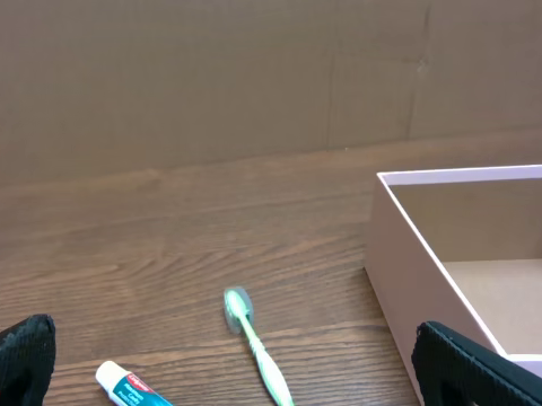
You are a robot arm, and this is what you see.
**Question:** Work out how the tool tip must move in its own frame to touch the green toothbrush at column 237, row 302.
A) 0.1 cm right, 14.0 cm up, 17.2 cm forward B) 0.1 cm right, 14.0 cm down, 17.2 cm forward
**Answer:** B

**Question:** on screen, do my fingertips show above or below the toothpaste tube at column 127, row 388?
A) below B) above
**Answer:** B

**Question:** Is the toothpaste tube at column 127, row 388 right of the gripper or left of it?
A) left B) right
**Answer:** A

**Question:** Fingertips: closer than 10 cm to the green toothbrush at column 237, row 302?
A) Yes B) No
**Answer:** B

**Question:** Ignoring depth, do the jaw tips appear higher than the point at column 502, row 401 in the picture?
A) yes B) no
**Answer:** A

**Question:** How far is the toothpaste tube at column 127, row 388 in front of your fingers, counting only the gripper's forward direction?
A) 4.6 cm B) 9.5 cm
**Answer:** B

